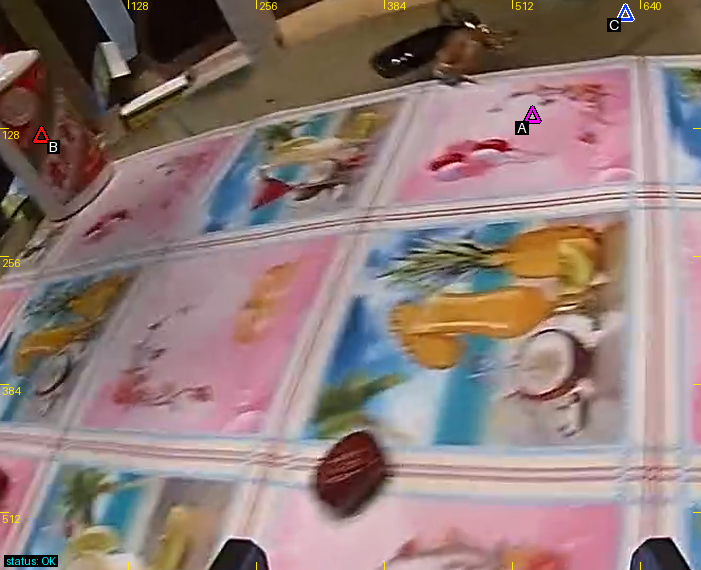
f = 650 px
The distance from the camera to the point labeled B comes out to 50 centimetres.
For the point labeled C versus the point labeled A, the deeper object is the point labeled C.
